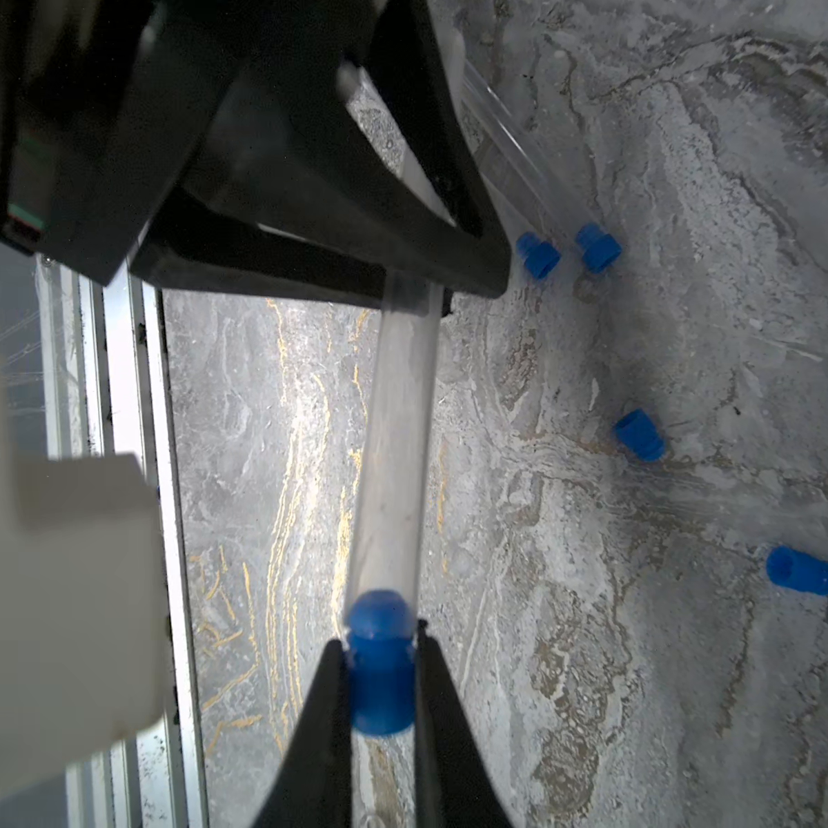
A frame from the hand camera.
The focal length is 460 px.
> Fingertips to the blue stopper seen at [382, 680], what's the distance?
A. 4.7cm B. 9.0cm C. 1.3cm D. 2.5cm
C
